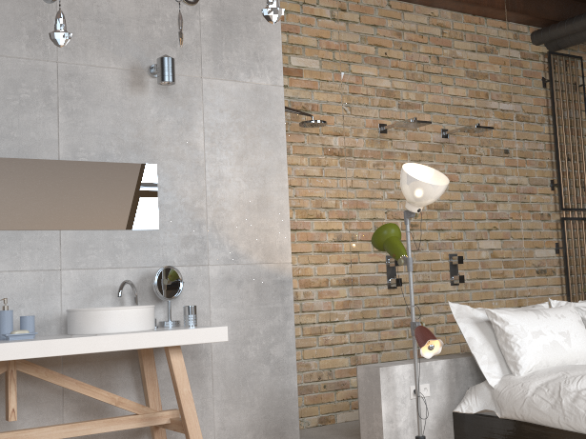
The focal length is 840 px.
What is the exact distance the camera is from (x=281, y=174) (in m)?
5.33

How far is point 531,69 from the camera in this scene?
574 cm

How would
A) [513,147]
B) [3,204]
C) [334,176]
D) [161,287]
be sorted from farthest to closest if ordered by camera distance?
[334,176] → [513,147] → [161,287] → [3,204]

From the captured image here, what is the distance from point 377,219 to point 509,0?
1.95 metres

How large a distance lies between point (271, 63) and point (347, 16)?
0.66 metres

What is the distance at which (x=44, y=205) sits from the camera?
452cm

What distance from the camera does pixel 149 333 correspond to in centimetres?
417

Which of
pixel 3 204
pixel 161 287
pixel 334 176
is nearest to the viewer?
pixel 3 204

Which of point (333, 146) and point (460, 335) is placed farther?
point (333, 146)

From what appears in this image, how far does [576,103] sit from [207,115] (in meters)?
2.70

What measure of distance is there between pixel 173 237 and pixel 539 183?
2.51 metres

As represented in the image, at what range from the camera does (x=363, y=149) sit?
4.90 meters

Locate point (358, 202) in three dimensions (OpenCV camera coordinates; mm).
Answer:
(379, -99, 4843)

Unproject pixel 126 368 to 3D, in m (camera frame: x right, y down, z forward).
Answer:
(-0.91, 0.81, 4.69)

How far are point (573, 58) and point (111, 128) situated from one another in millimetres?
3335

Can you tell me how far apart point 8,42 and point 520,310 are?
3.17m

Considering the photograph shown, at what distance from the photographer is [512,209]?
550 centimetres

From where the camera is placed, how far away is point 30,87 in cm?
455

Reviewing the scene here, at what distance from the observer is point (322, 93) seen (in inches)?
239

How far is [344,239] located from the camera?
238 inches

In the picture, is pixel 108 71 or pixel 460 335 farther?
pixel 460 335

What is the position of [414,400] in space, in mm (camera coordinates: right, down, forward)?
(667, 996, 4657)

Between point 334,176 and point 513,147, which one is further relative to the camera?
point 334,176
